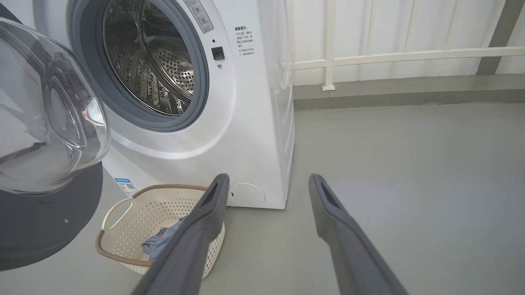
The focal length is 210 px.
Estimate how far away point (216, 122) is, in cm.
47.3
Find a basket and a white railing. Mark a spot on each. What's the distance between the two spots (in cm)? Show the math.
Basket: pixel (165, 202), depth ≈ 61.8 cm
White railing: pixel (329, 62), depth ≈ 109.3 cm
Offset in the image plane ≈ 90.4 cm
Depth offset = 109.3 - 61.8 = 47.5 cm
Total distance = sqrt(offset in the image plane^2 + depth offset^2) = sqrt(90.4^2 + 47.5^2) = 102.1 cm
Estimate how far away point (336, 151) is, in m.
0.808
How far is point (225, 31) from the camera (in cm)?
35.4
